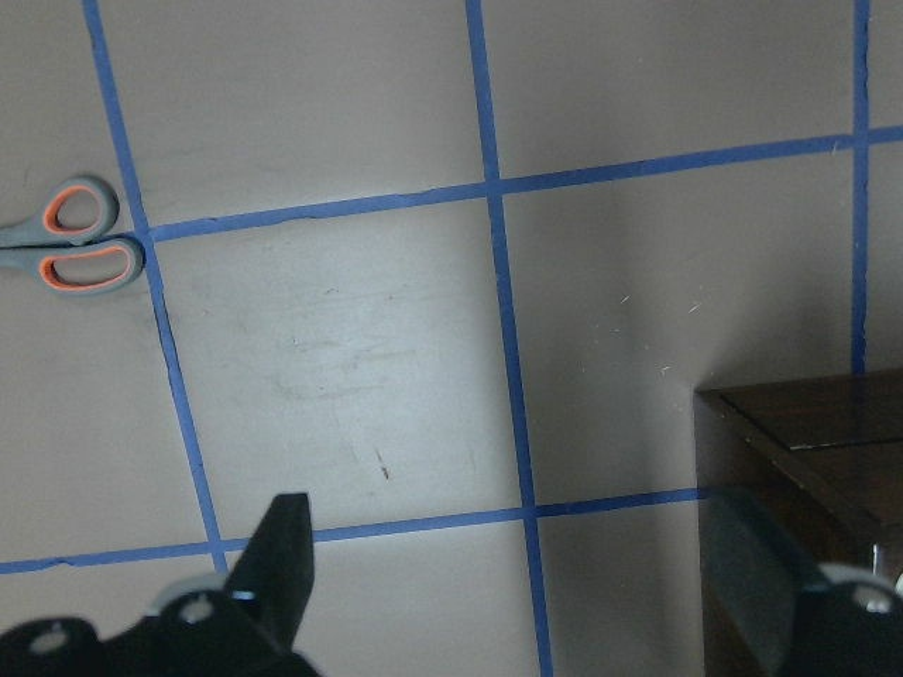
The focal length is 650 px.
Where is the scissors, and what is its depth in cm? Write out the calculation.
Location: (26, 243)
Opposite edges: (45, 204), (88, 293)
Span in pixels = √((88 − 45)² + (293 − 204)²) = 99 px
True span ≈ 6.3 cm
Depth = focal length × true span / span in pixels = 650 × 6.3 / 99 = 41.4 cm
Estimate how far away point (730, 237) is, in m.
0.439
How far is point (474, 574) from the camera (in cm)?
47.7
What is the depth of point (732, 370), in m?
0.452
